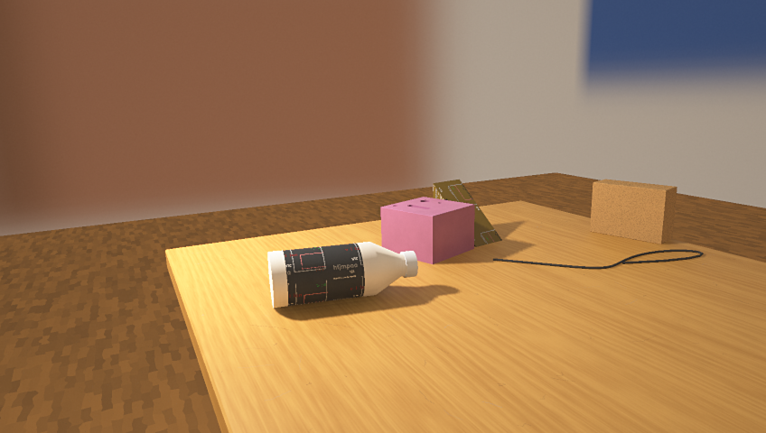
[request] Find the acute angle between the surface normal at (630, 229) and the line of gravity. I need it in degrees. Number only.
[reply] 90
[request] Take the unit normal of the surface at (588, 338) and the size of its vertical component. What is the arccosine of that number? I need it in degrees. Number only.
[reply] 0
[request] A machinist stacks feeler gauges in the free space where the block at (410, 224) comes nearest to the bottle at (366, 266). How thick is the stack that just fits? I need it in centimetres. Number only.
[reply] 8
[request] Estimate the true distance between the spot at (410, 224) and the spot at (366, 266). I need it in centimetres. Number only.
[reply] 17
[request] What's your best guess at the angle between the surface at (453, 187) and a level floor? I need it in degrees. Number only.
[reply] 41
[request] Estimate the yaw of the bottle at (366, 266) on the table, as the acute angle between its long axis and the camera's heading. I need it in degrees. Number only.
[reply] 75
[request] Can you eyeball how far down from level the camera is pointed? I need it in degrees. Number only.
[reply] 13
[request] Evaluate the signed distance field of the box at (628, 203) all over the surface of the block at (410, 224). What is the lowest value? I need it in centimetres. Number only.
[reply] 21
